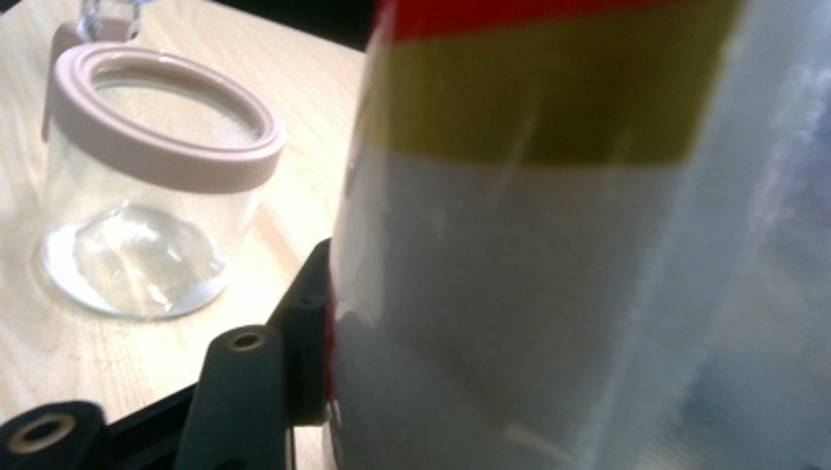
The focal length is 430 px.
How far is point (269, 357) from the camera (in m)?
0.065
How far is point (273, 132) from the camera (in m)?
0.180
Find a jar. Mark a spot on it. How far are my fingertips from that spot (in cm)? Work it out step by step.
Where the fingertips would meet: pixel (448, 259), depth ≈ 11.2 cm
Jar: pixel (165, 136), depth ≈ 14.0 cm
Ahead = object depth - fingertip depth = 14.0 - 11.2 = 2.8 cm
Right of the fingertips ≈ -9.1 cm
Down from the fingertips ≈ -3.9 cm
Total distance = sqrt(ahead^2 + right^2 + down^2) = sqrt(2.8^2 + (-9.1)^2 + (-3.9)^2) = 10.3 cm
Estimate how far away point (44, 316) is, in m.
0.170
